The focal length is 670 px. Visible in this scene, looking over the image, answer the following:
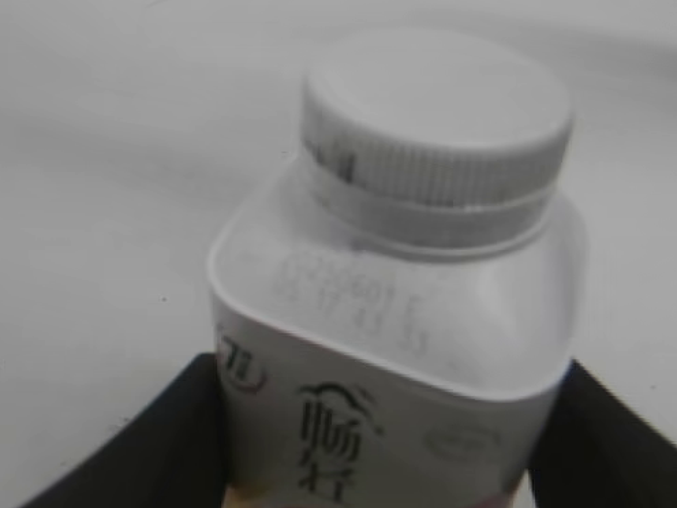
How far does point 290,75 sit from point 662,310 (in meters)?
0.227

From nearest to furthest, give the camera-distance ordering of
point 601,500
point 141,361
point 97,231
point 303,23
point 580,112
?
point 601,500 → point 141,361 → point 97,231 → point 580,112 → point 303,23

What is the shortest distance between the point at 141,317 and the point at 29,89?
0.594 ft

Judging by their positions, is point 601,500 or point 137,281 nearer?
point 601,500

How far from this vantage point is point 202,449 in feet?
0.340

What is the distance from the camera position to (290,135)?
12.30 inches

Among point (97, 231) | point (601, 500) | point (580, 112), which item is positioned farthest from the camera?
point (580, 112)

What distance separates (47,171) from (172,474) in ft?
0.723

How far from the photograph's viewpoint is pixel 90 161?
0.940ft

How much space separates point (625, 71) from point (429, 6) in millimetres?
151

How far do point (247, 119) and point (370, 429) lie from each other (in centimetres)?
25.3

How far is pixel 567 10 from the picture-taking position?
1.576ft

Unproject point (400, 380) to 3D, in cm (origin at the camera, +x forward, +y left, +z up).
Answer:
(8.6, -0.8, -1.6)

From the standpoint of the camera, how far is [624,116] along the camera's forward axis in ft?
1.130

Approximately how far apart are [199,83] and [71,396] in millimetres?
204

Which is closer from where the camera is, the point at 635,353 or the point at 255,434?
the point at 255,434

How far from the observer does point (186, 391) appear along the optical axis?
0.105 metres

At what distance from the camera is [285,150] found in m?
0.301

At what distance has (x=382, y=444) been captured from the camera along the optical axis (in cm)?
9.3

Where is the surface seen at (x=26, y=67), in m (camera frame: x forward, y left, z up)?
(0.355, 0.163, 0.098)

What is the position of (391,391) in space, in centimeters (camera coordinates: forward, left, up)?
(8.8, -0.7, -1.8)

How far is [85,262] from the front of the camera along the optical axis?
0.235 m

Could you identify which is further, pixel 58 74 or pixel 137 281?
pixel 58 74
